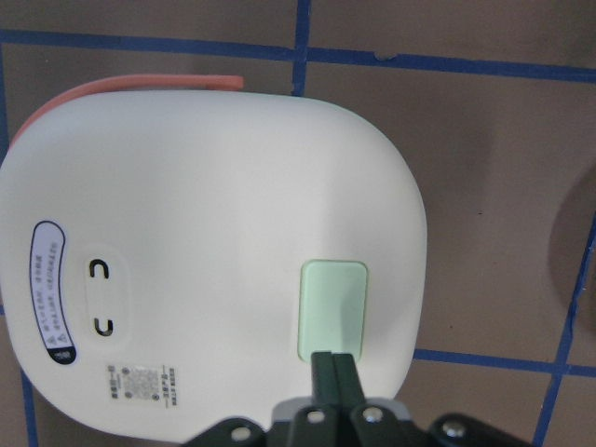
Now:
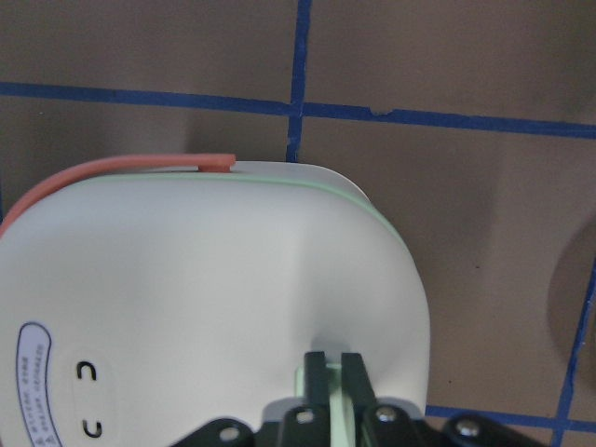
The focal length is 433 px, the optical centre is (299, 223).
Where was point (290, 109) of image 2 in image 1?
[294, 54]
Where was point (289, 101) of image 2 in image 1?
[293, 46]
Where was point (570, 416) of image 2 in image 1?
[569, 361]
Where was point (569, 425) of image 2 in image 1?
[568, 369]
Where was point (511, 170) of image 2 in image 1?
[515, 116]
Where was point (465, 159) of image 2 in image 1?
[469, 105]
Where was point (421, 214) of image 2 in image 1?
[424, 161]
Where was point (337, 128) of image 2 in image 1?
[341, 73]
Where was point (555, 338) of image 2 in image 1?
[555, 285]
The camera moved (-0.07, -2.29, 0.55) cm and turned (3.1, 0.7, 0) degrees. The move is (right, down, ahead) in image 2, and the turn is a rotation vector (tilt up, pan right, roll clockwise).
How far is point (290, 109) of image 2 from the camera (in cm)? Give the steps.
Same point in image 1: (294, 54)
Lens distortion: small
Corrected for the turn = (294, 54) rotated by (-3.1, -0.7, 0) degrees = (289, 80)
Shift in y = 80 − 109 = -29 px
Pixels from centre = 80 − 223 = -143 px
Depth = (focal length × move down − pixels from centre × move ahead) / shift = (433 × (-2.29) − (-143) × 0.55) / (-29) = (-991.57 − (-78.65)) / (-29) = -912.92 / (-29) = 31.5 cm
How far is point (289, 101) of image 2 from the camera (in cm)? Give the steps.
Same point in image 1: (293, 46)
Lens distortion: small
Corrected for the turn = (293, 46) rotated by (-3.1, -0.7, 0) degrees = (288, 73)
Shift in y = 73 − 101 = -28 px
Pixels from centre = 73 − 223 = -150 px
Depth = (focal length × move down − pixels from centre × move ahead) / shift = (433 × (-2.29) − (-150) × 0.55) / (-28) = (-991.57 − (-82.5)) / (-28) = -909.07 / (-28) = 32.5 cm
